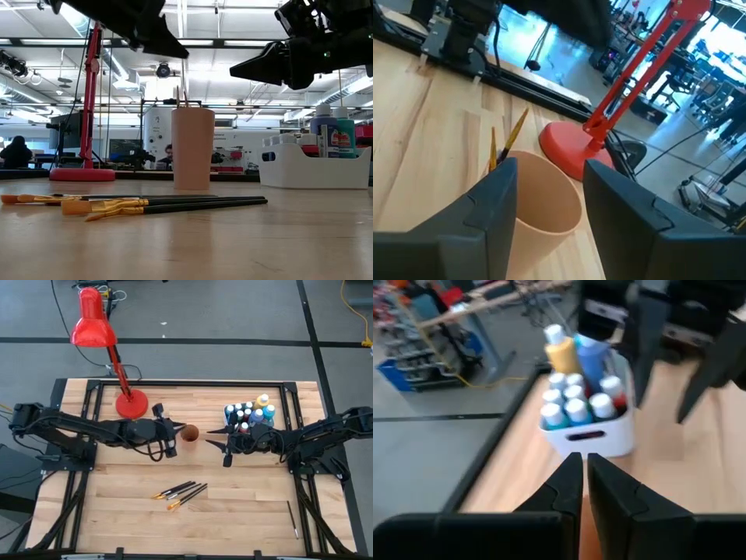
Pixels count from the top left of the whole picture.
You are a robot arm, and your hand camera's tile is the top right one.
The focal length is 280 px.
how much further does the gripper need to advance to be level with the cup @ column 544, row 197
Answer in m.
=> 0.110
